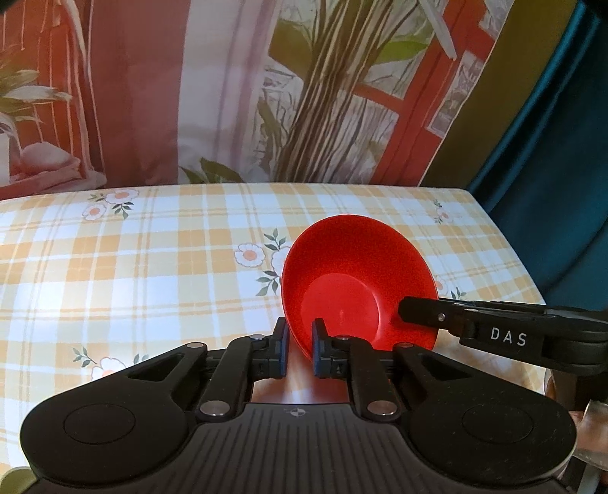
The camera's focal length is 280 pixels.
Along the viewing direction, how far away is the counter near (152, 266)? around 19.9 cm
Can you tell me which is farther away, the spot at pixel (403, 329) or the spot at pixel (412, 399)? the spot at pixel (403, 329)
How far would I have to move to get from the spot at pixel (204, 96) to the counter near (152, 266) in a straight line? around 18.6 cm
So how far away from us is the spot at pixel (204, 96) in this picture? around 25.6 cm
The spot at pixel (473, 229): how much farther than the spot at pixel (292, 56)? around 11.1 cm
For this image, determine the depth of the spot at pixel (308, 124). around 31.2 cm
